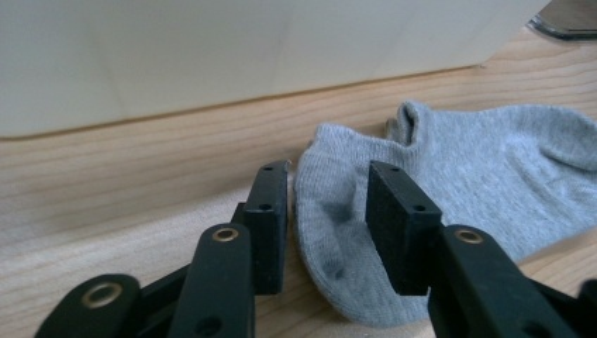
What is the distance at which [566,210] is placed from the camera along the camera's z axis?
0.426 feet

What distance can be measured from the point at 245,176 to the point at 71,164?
2.41 inches

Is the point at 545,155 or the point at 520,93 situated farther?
the point at 520,93

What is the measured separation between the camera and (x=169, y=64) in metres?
0.100

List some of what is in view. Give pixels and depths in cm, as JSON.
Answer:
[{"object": "sock", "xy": [479, 162], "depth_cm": 14.5}]

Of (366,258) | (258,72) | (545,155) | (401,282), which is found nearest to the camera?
(401,282)

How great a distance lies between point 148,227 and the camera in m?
0.103

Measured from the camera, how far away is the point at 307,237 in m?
0.094

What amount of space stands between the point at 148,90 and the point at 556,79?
26.9cm

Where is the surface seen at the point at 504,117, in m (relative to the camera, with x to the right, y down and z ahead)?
(0.111, -0.028, 0.163)

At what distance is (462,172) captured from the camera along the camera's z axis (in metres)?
0.138

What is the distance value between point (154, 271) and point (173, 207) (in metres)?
0.022

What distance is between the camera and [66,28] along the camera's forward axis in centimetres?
7.6

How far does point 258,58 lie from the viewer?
0.374 ft

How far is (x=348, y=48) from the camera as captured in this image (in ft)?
0.424

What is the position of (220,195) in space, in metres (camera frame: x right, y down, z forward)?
(-0.030, 0.010, 0.115)

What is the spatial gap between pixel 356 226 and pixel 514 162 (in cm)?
10.3

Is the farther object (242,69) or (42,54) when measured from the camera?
(242,69)
